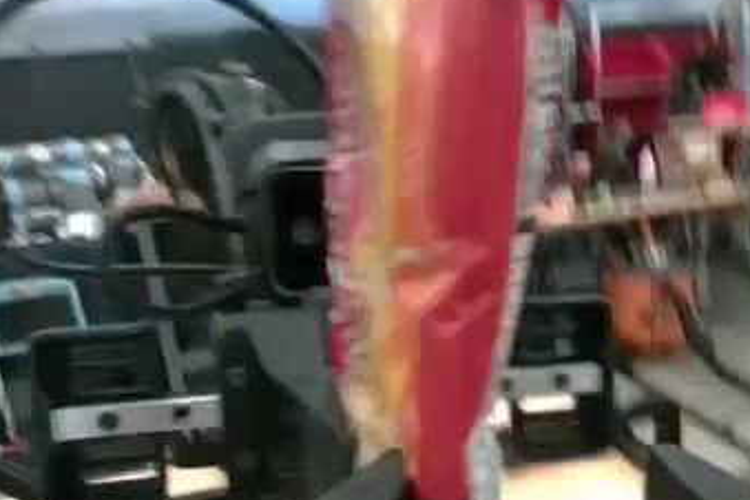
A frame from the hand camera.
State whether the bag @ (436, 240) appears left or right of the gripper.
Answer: left
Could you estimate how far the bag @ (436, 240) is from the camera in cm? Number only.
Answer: 9.0
